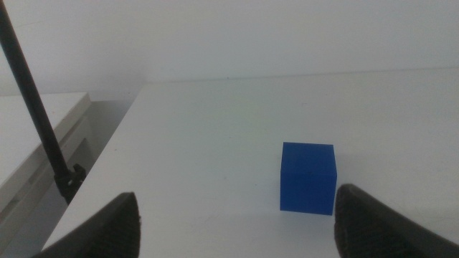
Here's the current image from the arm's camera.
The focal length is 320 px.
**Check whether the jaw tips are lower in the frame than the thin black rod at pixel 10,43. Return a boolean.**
True.

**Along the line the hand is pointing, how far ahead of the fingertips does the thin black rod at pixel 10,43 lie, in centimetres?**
Looks like 29.8 centimetres.

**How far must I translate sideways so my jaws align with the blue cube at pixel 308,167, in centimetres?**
Estimate: 7.1 centimetres right.

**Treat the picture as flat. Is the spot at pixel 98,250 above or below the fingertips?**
In the picture, the spot at pixel 98,250 is below the fingertips.

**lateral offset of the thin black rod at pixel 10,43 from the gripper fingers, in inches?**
About 10.4 inches left, I think.

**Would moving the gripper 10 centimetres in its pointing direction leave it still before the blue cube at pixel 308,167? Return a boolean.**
True

